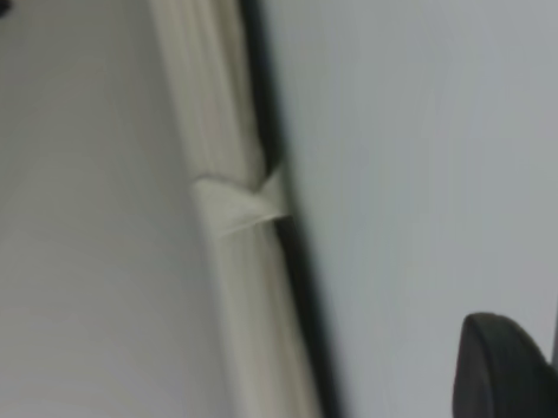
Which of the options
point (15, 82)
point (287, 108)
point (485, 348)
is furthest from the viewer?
point (15, 82)

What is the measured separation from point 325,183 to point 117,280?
1.730 feet

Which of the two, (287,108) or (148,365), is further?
(148,365)

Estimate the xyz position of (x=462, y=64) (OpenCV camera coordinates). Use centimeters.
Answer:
(15.6, -12.3, 62.1)

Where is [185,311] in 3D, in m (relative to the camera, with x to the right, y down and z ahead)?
(-0.181, 0.198, 1.395)

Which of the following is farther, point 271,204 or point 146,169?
point 146,169

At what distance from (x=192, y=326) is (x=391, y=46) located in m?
0.811

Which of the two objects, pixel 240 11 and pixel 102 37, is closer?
pixel 240 11

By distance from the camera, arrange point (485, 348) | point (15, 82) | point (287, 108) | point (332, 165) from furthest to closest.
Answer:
1. point (15, 82)
2. point (287, 108)
3. point (332, 165)
4. point (485, 348)

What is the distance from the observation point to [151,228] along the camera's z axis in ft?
4.541

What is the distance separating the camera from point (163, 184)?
1389 millimetres

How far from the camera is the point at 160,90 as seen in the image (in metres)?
1.390

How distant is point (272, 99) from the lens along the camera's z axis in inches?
47.80

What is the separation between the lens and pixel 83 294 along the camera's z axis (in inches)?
53.49

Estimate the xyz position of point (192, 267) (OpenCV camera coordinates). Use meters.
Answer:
(-0.168, 0.114, 1.398)

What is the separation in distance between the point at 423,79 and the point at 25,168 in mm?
891

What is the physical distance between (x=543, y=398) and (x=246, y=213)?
109.7 cm

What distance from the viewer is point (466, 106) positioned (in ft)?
2.051

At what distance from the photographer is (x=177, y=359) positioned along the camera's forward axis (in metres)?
1.392

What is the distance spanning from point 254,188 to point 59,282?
1.444 feet

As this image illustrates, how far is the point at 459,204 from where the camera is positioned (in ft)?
2.195

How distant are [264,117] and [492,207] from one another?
2.189 feet

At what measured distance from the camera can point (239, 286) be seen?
120.3 cm
